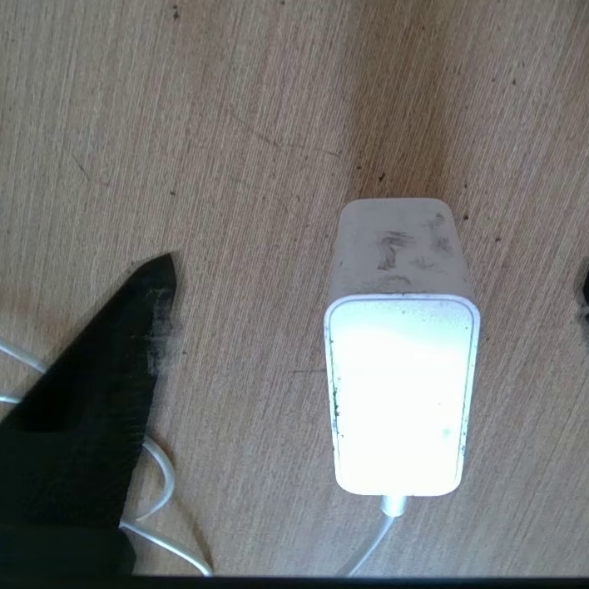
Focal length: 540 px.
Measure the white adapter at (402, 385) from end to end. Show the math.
Real span ≈ 6.4 cm
Edges: (402, 199), (402, 495)
Span in the image = 495 - 199 = 296 px
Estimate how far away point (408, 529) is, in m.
0.189
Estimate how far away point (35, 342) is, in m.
0.171
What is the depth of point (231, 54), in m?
0.137
